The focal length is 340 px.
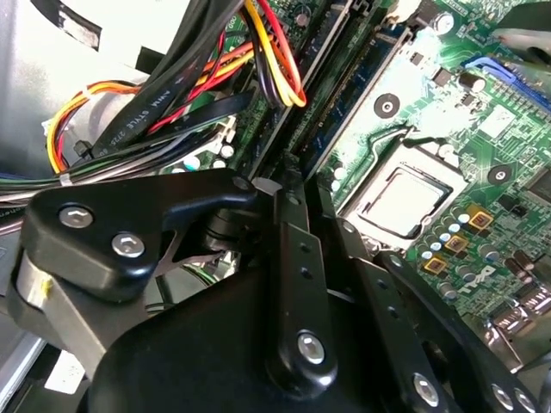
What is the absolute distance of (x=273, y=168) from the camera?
166mm

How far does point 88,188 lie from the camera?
0.078m

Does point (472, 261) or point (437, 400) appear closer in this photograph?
point (437, 400)

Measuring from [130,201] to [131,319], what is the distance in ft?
0.092

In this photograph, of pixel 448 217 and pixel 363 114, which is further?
pixel 448 217

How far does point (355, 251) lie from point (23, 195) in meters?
0.103

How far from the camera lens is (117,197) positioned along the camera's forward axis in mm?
80

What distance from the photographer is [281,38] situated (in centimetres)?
8.6

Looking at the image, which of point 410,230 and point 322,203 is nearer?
point 322,203

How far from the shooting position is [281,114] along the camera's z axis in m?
0.145

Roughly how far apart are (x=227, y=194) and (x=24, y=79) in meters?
0.142

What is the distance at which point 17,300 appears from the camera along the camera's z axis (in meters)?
0.074

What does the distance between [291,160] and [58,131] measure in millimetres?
108

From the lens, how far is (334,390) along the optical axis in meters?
0.064

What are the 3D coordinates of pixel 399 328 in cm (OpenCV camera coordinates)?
(2.8, 2.8, 7.7)

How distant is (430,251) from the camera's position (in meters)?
0.195

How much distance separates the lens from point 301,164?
16.1 centimetres

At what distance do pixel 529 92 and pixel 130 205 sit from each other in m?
0.165

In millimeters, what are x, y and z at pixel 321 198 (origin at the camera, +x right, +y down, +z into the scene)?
(20, -3, 141)

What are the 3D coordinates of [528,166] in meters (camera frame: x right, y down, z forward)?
(0.131, -0.020, 0.173)

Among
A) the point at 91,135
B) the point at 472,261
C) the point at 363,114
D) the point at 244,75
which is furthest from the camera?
the point at 472,261

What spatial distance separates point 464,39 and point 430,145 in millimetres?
47

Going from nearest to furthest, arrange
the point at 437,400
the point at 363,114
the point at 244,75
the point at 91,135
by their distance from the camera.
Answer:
the point at 437,400 < the point at 244,75 < the point at 363,114 < the point at 91,135
